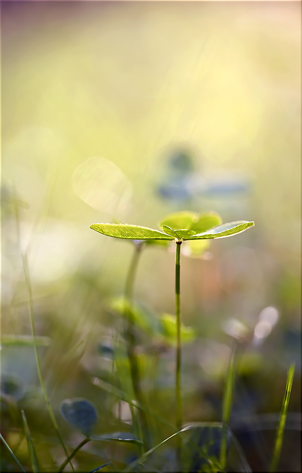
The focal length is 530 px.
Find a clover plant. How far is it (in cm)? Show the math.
Pixel: (177, 234)
Opposite edges: (177, 213), (177, 426)
Apparent size = 426 − 213 = 213 px
True size ≈ 4.1 cm
Depth = focal length × true size ÷ apparent size = 530 × 4.1 ÷ 213 = 10.2 cm
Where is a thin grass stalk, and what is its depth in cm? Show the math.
Pixel: (33, 334)
Opposite edges: (16, 205), (73, 470)
Apparent size = √((73 − 16)² + (470 − 205)²) = 271 px
True size ≈ 5.6 cm
Depth = focal length × true size ÷ apparent size = 530 × 5.6 ÷ 271 = 11.0 cm
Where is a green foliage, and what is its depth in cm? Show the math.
Pixel: (175, 232)
Opposite edges: (90, 227), (253, 225)
Apparent size = √((253 − 90)² + (227 − 225)²) = 163 px
True size ≈ 3.0 cm
Depth = focal length × true size ÷ apparent size = 530 × 3.0 ÷ 163 = 9.8 cm
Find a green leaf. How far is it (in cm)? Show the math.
Pixel: (227, 409)
Opposite edges: (222, 468), (233, 351)
Apparent size = √((233 − 222)² + (468 − 351)²) = 118 px
True size ≈ 2.5 cm
Depth = focal length × true size ÷ apparent size = 530 × 2.5 ÷ 118 = 11.2 cm
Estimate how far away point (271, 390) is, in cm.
14.8
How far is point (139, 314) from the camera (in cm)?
13.0
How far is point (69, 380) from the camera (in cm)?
15.1
